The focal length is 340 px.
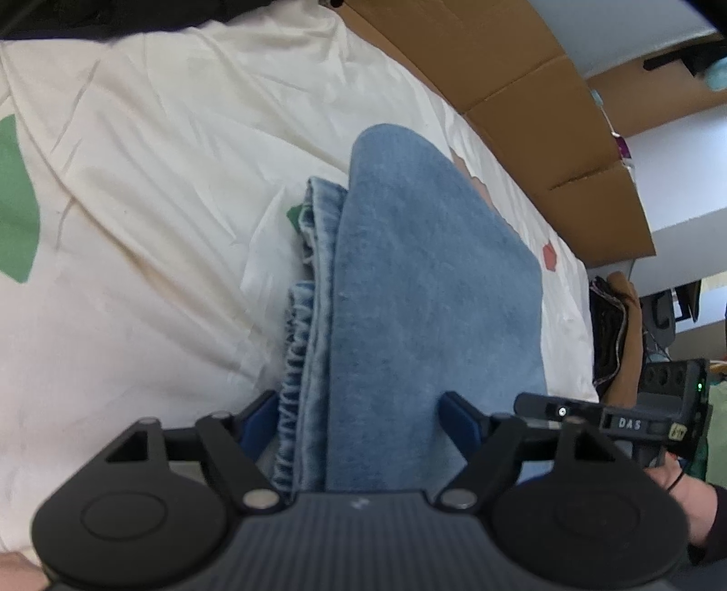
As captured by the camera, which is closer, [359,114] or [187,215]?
[187,215]

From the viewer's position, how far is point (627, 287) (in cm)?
52.2

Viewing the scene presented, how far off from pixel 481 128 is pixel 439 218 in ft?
1.482

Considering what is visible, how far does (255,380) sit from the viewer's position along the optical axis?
152mm

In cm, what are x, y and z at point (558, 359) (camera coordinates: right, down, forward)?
(29.1, 5.2, 42.5)

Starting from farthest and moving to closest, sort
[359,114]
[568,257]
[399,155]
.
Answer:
[568,257], [359,114], [399,155]

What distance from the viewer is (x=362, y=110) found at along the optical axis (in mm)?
252

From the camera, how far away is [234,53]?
165 mm

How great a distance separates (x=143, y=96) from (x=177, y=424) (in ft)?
0.547

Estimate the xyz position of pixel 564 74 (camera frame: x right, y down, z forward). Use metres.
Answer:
(0.325, -0.388, 0.346)

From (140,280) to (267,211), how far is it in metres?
0.080

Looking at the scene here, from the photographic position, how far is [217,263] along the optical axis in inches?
5.67

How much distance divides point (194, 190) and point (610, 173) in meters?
0.635

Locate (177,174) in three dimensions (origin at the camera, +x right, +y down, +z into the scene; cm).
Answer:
(-8.8, -7.3, 13.9)

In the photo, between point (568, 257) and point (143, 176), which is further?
point (568, 257)

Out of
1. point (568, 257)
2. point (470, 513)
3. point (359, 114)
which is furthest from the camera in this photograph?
point (568, 257)

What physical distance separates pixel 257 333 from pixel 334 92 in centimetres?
21.2

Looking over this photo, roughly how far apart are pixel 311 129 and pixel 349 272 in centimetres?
14.7

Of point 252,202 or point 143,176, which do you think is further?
point 252,202

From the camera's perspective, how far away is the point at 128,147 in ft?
0.388

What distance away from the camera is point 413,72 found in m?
0.413

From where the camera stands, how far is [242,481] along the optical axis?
0.066 metres

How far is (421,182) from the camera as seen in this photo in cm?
16.1
